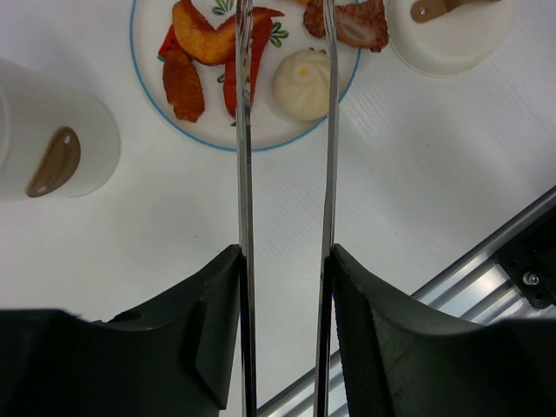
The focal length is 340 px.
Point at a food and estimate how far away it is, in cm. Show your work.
Location: (180, 77)
Edges: (175, 50), (189, 121)
Size in pixels = √((189 - 175)² + (121 - 50)²) = 72 px
Actual size ≈ 6.5 cm
Distance from the camera = focal length · actual size / size in pixels = 340 · 6.5 / 72 = 30.7 cm
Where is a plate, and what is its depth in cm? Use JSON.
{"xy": [274, 129], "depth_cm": 31.6}
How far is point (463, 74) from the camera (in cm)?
31.5
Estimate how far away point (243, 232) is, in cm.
33.3
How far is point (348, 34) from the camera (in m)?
0.289
